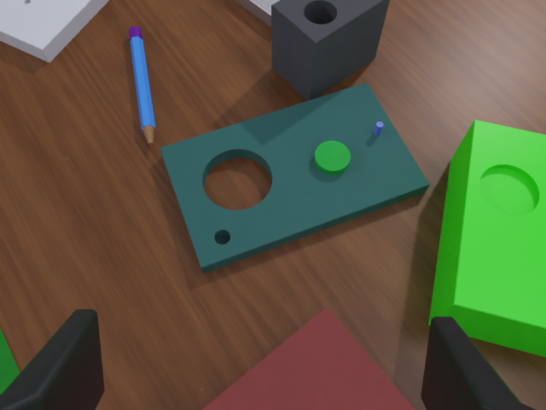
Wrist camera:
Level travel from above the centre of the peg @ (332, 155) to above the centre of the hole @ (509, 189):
11.5 cm
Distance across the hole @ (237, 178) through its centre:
5.1 cm
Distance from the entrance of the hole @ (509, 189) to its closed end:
0.5 cm
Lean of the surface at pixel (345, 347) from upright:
90°
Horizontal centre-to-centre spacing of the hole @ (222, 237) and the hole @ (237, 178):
4.7 cm
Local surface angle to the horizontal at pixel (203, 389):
0°
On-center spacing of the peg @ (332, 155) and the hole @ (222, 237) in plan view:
10.0 cm
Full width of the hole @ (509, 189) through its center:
3.7 cm
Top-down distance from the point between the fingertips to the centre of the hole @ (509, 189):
20.1 cm
